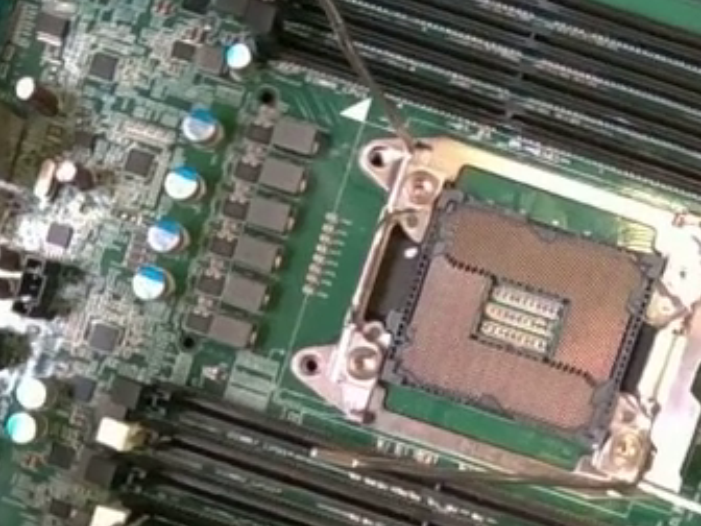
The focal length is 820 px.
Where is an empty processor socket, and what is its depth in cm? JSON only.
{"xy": [520, 314], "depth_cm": 21.3}
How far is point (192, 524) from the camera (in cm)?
20.9
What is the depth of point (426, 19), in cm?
20.8
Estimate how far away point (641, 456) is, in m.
0.210
